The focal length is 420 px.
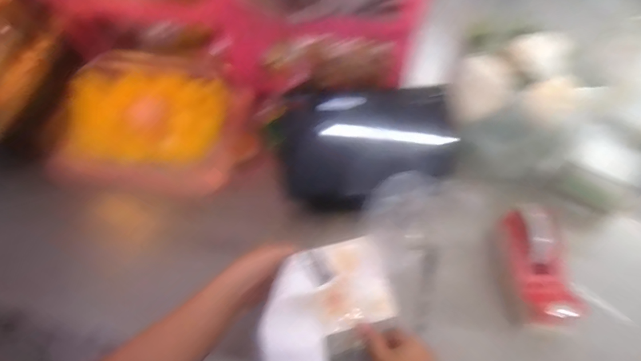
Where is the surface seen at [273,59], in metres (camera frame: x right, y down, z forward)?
(-0.093, -0.241, 0.831)

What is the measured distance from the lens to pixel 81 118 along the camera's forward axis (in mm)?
780

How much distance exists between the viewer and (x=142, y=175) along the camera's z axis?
72.0 cm

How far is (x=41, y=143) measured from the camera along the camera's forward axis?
0.822 meters

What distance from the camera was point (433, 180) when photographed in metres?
0.665

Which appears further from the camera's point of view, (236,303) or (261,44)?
(261,44)

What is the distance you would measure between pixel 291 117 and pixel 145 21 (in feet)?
1.356

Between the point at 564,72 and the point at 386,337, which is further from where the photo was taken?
the point at 564,72

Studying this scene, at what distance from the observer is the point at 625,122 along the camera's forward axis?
0.669 m

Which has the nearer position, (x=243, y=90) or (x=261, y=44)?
(x=243, y=90)

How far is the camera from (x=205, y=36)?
2.803 feet

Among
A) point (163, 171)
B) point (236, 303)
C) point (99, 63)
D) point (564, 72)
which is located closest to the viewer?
point (236, 303)

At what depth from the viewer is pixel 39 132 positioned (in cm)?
81.4

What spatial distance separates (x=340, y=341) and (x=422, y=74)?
447mm

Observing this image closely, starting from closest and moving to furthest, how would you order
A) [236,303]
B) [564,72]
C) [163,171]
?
[236,303] → [564,72] → [163,171]

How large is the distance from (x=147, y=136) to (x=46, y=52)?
25.0 centimetres

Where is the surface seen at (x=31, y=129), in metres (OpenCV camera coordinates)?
(-0.551, -0.097, 0.797)

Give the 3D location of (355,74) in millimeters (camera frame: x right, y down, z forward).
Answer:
(64, -196, 776)

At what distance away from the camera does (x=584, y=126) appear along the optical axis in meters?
0.657

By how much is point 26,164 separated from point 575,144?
0.992m

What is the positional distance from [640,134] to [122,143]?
85.8 cm

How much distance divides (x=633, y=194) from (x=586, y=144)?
9.8cm

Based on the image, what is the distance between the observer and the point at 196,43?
0.849 metres
